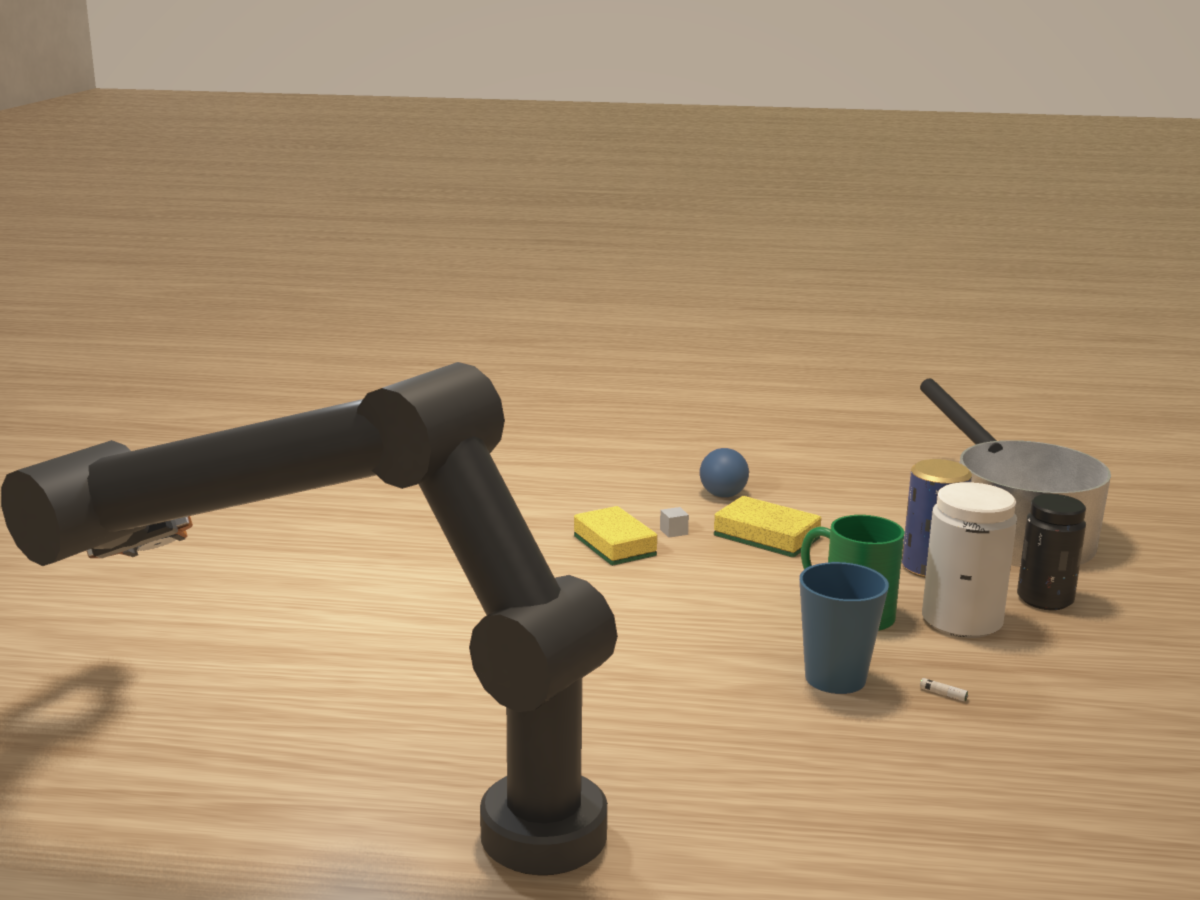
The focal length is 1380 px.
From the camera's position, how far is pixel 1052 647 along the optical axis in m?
1.399

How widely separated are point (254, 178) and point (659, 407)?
7.364 feet

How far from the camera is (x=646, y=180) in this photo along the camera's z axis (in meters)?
3.992

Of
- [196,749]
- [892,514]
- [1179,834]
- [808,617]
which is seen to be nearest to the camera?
[1179,834]

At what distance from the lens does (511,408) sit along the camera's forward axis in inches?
81.60

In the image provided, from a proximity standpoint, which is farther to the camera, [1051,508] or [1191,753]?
[1051,508]

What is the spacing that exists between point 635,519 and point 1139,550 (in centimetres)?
59.5

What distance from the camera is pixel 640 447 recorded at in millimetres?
1924

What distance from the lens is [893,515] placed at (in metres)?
1.711

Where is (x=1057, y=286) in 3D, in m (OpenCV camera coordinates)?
(0.946, -0.338, 2.851)

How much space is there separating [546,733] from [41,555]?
1.333 feet

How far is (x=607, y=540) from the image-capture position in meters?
1.562

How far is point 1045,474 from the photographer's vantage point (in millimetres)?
1696

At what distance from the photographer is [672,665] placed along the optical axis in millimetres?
1353

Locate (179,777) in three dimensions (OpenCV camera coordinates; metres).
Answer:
(-0.355, 0.276, 1.163)

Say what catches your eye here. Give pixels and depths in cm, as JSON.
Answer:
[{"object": "jar", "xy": [969, 559], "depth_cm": 137.9}, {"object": "sponge", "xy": [765, 525], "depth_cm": 160.4}]

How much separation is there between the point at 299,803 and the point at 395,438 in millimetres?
339
